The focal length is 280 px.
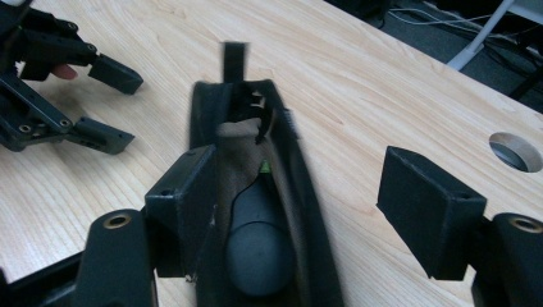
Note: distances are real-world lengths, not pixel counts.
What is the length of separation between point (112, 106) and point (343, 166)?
0.719 feet

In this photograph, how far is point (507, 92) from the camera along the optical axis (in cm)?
142.3

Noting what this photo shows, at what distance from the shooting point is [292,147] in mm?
156

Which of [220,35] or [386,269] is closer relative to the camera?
[386,269]

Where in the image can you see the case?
(256, 211)

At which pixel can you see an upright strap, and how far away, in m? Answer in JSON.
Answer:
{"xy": [235, 60], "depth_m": 0.192}

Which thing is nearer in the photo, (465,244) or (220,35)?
(465,244)

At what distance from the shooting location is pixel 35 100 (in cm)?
17.7

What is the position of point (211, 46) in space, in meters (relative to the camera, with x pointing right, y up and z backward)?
(-0.070, 0.126, -0.329)

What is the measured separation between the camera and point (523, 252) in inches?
2.15

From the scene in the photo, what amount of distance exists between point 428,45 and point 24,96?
6.195ft

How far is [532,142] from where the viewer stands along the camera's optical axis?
284 millimetres

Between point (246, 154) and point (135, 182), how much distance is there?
9.0cm

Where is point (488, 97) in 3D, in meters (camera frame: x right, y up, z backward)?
(0.255, 0.065, -0.324)

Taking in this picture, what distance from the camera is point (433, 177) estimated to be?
0.249ft

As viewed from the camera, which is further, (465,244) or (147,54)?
(147,54)

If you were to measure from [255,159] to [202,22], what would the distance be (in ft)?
0.746

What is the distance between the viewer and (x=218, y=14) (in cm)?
37.4

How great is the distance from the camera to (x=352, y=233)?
8.17 inches
